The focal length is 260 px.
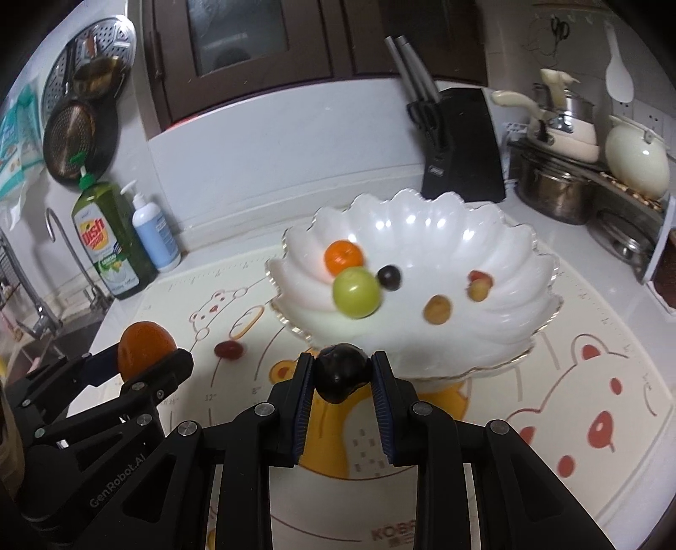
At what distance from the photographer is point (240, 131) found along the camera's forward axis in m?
0.376

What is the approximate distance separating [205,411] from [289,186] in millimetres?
409

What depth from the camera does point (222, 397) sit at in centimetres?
21.7

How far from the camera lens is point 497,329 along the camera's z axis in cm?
21.4

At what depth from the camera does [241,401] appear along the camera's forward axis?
0.214 metres

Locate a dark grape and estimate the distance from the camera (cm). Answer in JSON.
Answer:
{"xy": [389, 277], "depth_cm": 27.3}

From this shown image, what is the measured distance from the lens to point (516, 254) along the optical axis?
246mm

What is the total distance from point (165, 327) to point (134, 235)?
206mm

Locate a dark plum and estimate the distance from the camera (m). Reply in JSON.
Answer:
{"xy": [341, 372], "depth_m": 0.110}

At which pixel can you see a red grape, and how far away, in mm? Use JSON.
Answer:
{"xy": [228, 350], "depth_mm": 244}

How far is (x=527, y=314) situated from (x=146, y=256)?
0.582 metres

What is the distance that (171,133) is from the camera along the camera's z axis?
1.093 feet

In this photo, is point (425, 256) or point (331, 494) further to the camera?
point (425, 256)

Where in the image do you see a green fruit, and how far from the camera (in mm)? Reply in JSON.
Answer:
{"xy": [356, 292], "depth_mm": 239}

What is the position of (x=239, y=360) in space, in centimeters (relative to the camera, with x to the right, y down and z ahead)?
(-10.7, 7.2, 25.0)

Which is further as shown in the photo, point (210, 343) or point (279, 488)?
point (210, 343)

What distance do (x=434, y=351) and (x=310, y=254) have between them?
0.582 ft

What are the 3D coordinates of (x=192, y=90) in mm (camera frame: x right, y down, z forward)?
(-296, -398, 337)

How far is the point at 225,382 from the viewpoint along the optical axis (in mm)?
231

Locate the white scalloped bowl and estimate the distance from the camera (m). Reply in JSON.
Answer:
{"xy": [486, 330], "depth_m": 0.219}

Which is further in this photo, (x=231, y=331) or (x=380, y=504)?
(x=231, y=331)

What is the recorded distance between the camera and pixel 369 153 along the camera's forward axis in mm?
458
